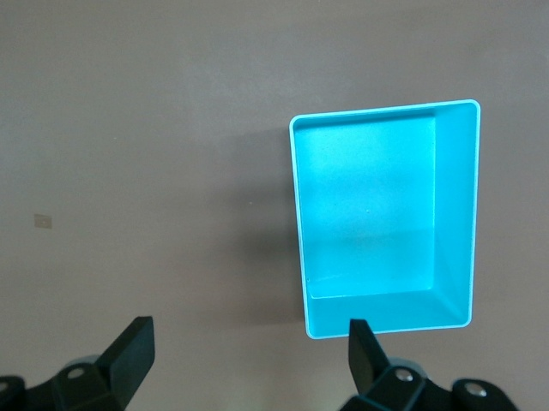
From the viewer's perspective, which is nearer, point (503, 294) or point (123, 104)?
point (123, 104)

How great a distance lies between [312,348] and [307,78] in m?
0.464

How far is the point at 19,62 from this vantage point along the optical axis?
0.503 metres

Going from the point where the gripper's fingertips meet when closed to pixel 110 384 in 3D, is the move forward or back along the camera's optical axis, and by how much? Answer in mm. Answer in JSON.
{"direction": "back", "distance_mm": 51}

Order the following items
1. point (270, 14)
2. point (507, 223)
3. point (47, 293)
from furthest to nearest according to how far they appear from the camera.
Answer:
point (47, 293) → point (507, 223) → point (270, 14)

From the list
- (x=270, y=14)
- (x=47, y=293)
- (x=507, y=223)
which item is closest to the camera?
(x=270, y=14)

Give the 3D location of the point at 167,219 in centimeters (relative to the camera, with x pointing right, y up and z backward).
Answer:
(-18.2, -2.1, -55.3)

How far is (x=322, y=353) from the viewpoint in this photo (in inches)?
23.75

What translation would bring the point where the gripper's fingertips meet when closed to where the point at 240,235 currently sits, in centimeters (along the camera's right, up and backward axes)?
(-4.9, 1.2, -39.4)

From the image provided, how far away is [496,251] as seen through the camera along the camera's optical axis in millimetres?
558

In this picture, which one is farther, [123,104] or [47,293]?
[47,293]

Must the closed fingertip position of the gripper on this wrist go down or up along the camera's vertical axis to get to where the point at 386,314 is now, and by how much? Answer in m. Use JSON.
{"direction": "down", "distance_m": 0.111}

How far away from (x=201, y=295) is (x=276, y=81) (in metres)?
0.380

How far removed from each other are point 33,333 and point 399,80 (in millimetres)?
768

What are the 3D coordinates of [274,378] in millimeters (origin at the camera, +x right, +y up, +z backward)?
(-3, -322, -617)

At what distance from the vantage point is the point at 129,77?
1.660 feet

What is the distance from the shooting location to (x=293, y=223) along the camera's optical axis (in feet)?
1.812

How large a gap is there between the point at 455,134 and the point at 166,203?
45.1cm

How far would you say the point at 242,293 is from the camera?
58.0 centimetres

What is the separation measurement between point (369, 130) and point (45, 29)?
1.685 ft

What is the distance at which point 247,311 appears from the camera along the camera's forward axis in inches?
23.13

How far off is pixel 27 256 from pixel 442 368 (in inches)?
30.27

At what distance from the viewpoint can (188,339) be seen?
1.973 ft

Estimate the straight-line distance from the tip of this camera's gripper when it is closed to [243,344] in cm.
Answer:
48.1

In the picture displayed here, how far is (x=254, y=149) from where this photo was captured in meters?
0.527

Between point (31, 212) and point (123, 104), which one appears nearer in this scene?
point (123, 104)

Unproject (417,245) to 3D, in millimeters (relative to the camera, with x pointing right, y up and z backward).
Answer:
(236, -65, -555)
